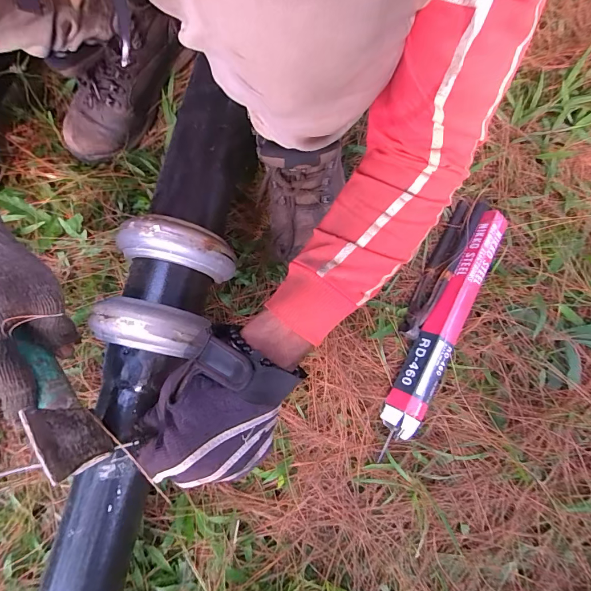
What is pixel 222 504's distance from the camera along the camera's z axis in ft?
1.464

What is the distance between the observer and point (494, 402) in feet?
1.528

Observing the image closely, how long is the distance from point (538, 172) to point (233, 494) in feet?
2.039

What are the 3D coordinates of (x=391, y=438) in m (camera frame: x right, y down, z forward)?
(0.120, 0.179, 0.463)

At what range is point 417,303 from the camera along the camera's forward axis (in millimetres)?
507

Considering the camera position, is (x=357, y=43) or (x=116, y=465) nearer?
(x=357, y=43)

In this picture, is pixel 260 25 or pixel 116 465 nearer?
pixel 260 25

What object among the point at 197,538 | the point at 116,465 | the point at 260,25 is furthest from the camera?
the point at 197,538

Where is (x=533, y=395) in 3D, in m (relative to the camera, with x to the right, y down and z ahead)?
(0.308, 0.129, 0.478)

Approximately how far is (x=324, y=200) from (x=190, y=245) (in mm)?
199

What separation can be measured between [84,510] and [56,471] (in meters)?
0.115

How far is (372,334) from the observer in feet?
1.611

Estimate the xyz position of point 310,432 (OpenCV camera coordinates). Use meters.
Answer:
(0.019, 0.172, 0.465)

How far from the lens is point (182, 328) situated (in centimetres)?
35.7

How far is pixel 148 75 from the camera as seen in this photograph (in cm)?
52.3

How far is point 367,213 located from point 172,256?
0.659 ft

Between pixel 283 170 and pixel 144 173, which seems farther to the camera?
pixel 144 173

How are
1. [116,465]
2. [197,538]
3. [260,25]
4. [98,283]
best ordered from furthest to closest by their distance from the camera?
[98,283] → [197,538] → [116,465] → [260,25]

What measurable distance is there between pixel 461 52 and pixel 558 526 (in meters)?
0.526

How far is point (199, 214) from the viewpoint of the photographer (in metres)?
0.418

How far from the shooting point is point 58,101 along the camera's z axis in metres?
0.582

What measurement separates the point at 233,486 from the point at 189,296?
244 mm

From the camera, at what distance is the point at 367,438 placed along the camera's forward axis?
466 mm
